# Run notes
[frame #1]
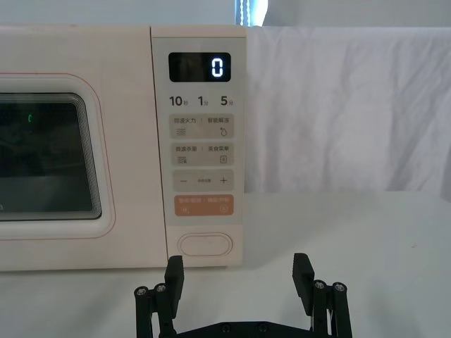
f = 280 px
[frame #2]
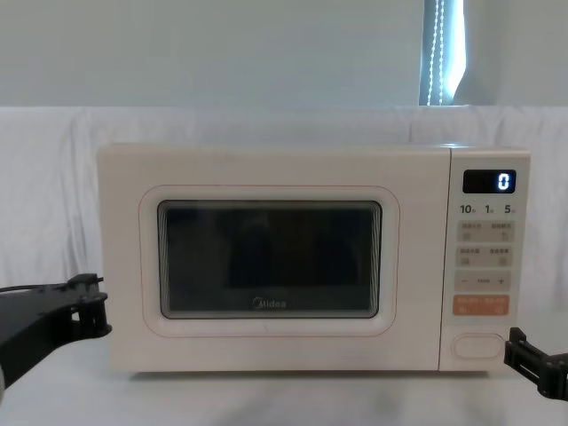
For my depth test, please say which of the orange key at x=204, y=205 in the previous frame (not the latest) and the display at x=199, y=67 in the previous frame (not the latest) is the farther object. The orange key
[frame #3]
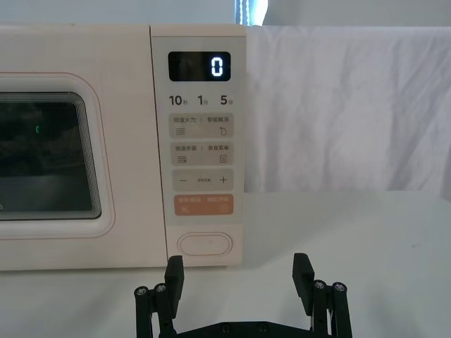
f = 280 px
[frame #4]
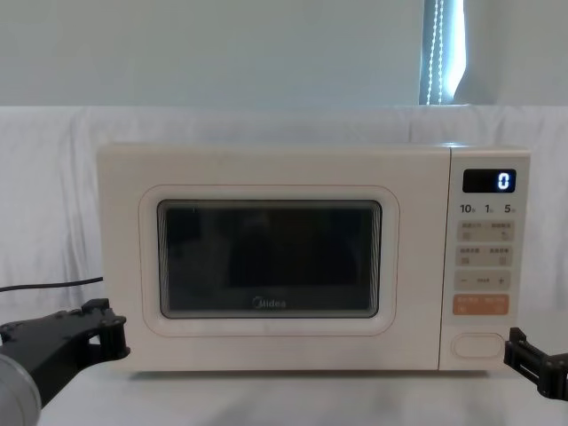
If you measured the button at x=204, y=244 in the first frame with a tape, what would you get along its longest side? 57 mm
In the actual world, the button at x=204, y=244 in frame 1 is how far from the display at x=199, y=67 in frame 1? 175 mm
